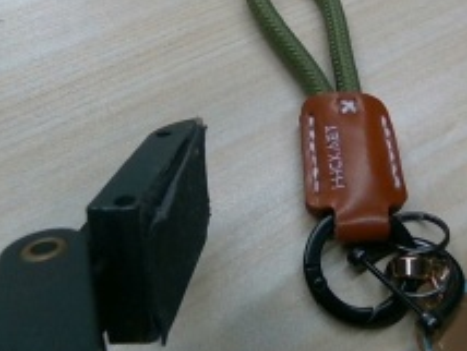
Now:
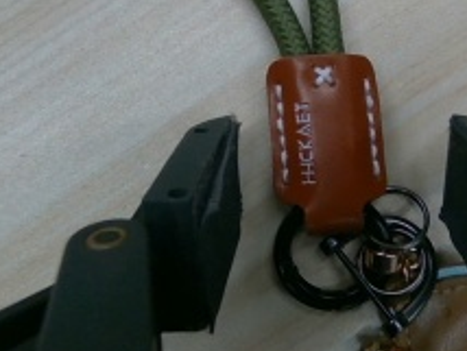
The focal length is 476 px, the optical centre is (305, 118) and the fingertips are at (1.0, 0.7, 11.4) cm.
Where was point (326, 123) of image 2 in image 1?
[352, 140]
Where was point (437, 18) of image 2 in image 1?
[434, 91]
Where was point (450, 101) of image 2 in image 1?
[454, 149]
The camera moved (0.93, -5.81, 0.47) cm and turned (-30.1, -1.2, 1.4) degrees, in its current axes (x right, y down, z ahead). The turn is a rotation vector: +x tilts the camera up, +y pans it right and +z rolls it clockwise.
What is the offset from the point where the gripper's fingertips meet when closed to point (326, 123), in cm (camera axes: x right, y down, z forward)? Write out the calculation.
Same point in image 1: (352, 140)
Lens distortion: small
Without the rotation = (352, 140) rotated by (30.1, 1.2, -1.4) degrees = (366, -131)
Disparity in y = -131 - 123 = -254 px
Pixels from centre = -131 - 118 = -249 px
Depth = (focal length * move down - pixels from centre * move ahead) / disparity = (476 * (-5.81) - (-249) * 0.47) / (-254) = (-2765.56 - (-117.03)) / (-254) = -2648.53 / (-254) = 10.4 cm
Right of the camera = (x - centre x) * depth / focal length = (326 - 305) * 10.4 / 476 = 0.5 cm
Down from the camera = (y - centre y) * depth / focal length = (123 - 118) * 10.4 / 476 = 0.1 cm
From the fingertips = (right, down, depth) - fingertips = (0.5, 0.1, 10.4) - (1.0, 0.7, 11.4) = (-0.5, -0.6, -1.0) cm
Would closing now pinch that exact spot? yes
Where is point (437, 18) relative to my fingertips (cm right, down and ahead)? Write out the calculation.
Same point in image 1: (434, 91)
Lens distortion: small
Without the rotation = (434, 91) rotated by (30.1, 1.2, -1.4) degrees = (467, -201)
Disparity in y = -201 - 18 = -219 px
Pixels from centre = -201 - 118 = -319 px
Depth = (focal length * move down - pixels from centre * move ahead) / disparity = (476 * (-5.81) - (-319) * 0.47) / (-219) = (-2765.56 - (-149.93)) / (-219) = -2615.63 / (-219) = 11.9 cm
Right of the camera = (x - centre x) * depth / focal length = (437 - 305) * 11.9 / 476 = 3.3 cm
Down from the camera = (y - centre y) * depth / focal length = (18 - 118) * 11.9 / 476 = -2.5 cm
From the fingertips = (right, down, depth) - fingertips = (3.3, -2.5, 11.9) - (1.0, 0.7, 11.4) = (2.3, -3.2, 0.5) cm
Would closing now pinch that exact spot? no
